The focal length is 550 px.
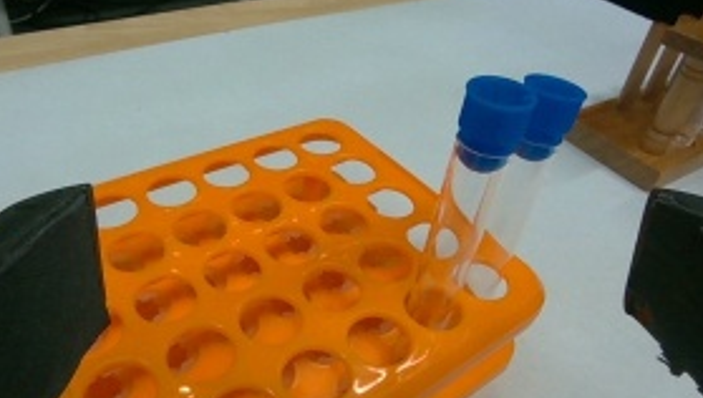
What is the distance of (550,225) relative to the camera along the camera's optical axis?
29.0cm

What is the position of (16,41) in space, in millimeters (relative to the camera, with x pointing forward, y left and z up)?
(397, 256, 120)

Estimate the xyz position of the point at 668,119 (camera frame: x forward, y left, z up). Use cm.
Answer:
(32.0, -17.9, 4.5)

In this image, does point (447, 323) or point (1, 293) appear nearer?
point (1, 293)

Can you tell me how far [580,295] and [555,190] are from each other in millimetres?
78

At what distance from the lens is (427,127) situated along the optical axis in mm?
346

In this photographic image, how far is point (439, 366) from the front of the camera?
158 millimetres

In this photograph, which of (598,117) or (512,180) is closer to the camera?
(512,180)

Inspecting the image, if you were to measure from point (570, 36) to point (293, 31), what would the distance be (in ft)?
0.821

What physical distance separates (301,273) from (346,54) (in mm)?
271

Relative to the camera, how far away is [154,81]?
344 mm

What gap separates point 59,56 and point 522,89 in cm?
36.8

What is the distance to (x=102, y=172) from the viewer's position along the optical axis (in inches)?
10.62

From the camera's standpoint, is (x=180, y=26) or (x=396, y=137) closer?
(x=396, y=137)

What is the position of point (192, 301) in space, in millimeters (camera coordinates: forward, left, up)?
(165, 49, -31)

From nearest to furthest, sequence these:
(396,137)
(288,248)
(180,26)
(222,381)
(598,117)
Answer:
(222,381) → (288,248) → (396,137) → (598,117) → (180,26)

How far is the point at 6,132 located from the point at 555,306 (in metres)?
0.292

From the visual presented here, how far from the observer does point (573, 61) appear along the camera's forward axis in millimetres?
456

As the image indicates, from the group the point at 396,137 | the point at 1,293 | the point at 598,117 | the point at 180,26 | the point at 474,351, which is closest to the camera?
the point at 1,293

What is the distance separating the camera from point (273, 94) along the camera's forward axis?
0.352 metres

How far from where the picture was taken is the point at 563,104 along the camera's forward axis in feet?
0.466

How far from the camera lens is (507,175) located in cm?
15.9

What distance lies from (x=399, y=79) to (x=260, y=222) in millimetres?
231
